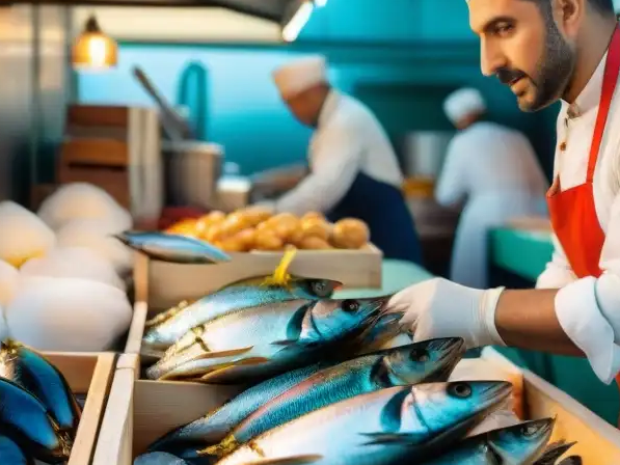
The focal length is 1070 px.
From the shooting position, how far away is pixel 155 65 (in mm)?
10985

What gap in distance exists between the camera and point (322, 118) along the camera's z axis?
6857 mm

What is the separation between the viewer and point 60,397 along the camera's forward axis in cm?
196

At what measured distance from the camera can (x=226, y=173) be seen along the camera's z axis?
33.9 ft

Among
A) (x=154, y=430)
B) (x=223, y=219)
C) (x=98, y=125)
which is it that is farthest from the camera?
(x=98, y=125)

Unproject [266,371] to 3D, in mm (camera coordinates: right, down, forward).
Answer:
(-83, 266, 2049)

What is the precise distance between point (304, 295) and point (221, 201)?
478cm

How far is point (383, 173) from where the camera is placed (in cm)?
688

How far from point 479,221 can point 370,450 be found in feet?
25.7

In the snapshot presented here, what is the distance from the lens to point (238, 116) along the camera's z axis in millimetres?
11033

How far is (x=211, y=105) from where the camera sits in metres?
11.0

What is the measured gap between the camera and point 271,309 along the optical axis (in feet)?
6.94

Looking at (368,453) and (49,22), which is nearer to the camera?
(368,453)

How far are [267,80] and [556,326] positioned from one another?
9102 mm

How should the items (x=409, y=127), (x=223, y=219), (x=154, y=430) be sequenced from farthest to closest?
(x=409, y=127), (x=223, y=219), (x=154, y=430)

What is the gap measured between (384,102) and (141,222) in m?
5.52

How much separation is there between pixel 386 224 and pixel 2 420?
17.2 feet

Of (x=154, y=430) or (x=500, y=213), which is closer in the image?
(x=154, y=430)

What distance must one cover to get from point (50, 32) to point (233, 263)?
3737 mm

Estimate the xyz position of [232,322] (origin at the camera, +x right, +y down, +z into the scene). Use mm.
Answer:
(-155, 180, 2145)

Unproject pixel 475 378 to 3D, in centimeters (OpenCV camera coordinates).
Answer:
(37, 32, 234)

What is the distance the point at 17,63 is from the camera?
5626 mm

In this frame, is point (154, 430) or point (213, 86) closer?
point (154, 430)
